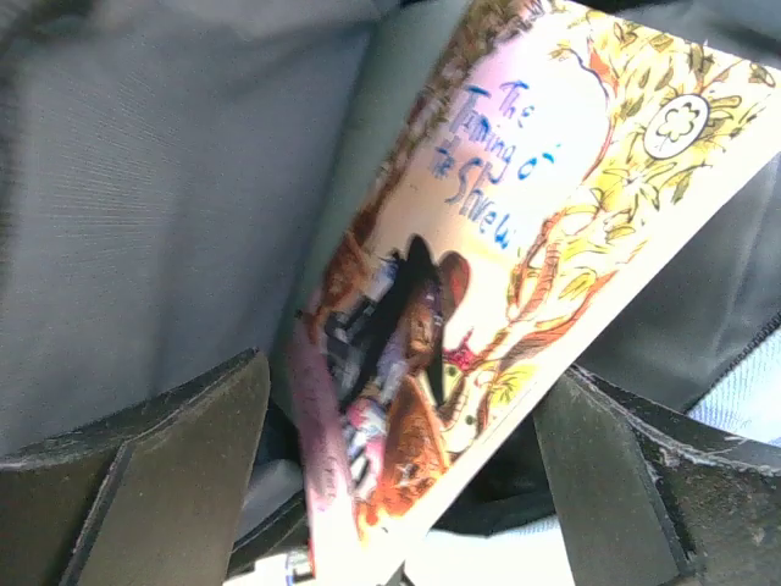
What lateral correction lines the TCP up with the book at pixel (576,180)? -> Right: 1.9 in.
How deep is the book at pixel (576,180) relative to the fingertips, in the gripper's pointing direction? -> 1.0 in.
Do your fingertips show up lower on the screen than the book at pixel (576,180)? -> Yes.
